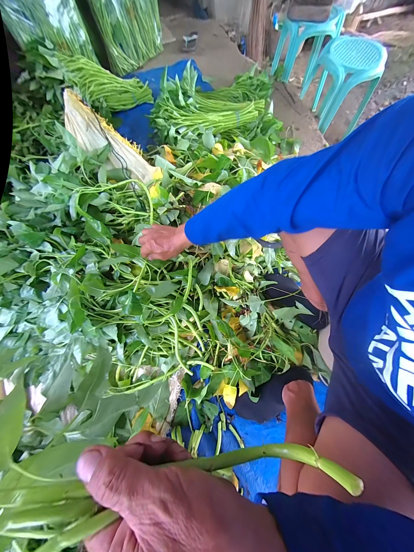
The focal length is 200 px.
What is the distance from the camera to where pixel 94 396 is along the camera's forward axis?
0.307 m

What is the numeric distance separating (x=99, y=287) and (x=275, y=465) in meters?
0.735

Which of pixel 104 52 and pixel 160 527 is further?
pixel 104 52

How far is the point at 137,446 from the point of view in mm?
170

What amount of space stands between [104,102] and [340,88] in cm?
134.4

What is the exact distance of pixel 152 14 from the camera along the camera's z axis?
3.882 ft

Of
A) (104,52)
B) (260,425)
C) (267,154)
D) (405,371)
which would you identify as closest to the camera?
(405,371)

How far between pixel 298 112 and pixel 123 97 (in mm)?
1028

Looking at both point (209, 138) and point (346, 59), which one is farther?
point (346, 59)

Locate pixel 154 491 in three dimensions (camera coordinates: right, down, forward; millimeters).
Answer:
(-37, 151, 138)

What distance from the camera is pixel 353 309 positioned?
1.318 ft

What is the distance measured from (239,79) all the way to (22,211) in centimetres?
127.9

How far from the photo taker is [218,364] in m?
0.657

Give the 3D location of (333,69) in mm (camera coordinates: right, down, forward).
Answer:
(691, -1124, 1074)

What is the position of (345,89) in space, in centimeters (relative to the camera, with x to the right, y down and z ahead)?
(80.1, -107.9, 114.3)

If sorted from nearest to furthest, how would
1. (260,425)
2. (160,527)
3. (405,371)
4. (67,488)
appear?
1. (160,527)
2. (67,488)
3. (405,371)
4. (260,425)

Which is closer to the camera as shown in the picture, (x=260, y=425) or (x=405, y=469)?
(x=405, y=469)

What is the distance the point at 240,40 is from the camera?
1.691m

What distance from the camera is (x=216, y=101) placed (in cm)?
102.3

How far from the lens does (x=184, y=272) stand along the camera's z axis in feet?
2.113

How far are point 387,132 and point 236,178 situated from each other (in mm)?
611

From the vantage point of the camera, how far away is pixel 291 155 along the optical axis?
0.995 metres

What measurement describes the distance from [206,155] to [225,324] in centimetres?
67.0
